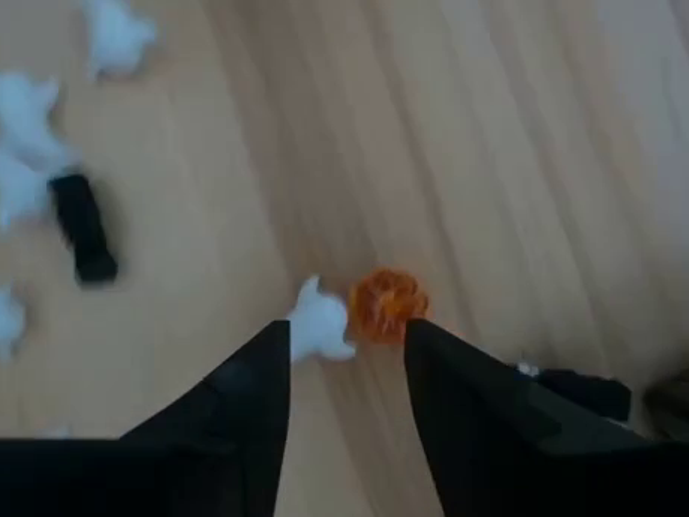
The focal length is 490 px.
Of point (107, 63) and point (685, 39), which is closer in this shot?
point (107, 63)

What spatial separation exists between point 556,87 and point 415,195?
2.27 inches

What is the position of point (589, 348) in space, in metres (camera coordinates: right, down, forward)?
(0.079, 0.029, 0.166)

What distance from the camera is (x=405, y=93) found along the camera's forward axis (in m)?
0.16

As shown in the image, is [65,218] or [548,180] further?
[548,180]

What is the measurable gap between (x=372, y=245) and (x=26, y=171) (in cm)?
11.2

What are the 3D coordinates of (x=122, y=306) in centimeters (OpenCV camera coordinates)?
(-7.1, 1.5, 15.0)

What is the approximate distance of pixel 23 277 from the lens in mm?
146

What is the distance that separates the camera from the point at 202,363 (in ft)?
0.50

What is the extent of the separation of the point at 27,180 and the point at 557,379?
0.18 m

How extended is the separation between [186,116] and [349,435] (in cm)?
11.5

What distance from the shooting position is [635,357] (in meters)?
0.17

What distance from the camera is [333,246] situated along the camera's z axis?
0.16 m

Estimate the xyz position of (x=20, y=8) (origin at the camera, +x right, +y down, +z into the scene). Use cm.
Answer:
(-10.3, -7.9, 14.5)

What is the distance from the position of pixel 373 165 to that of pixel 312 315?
5.2cm

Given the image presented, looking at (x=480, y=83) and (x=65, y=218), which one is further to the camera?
(x=480, y=83)

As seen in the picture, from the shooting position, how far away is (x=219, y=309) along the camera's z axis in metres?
0.15

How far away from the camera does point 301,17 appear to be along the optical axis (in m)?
0.15

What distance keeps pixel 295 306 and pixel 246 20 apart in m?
0.09

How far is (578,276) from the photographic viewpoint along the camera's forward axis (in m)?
0.17

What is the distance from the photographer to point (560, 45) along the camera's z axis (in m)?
0.16
